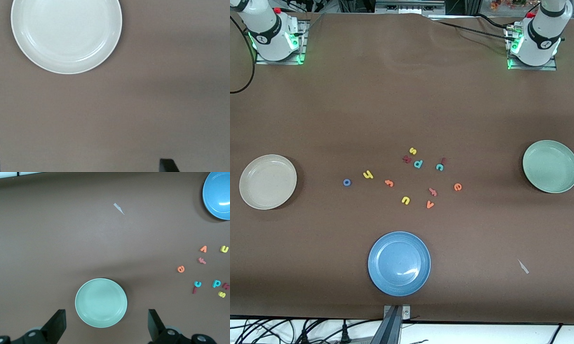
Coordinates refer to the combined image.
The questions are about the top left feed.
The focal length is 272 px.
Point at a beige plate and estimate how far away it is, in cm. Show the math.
Position in the image: (66, 18)
Edges: (10, 13), (122, 24)
Span in the image = √((122 - 10)² + (24 - 13)²) = 113 px
True span ≈ 20.0 cm
Depth = focal length · true span / span in the image = 272 · 20.0 / 113 = 48.1 cm
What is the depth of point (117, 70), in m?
0.544
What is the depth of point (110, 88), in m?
0.556
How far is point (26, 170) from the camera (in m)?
0.617
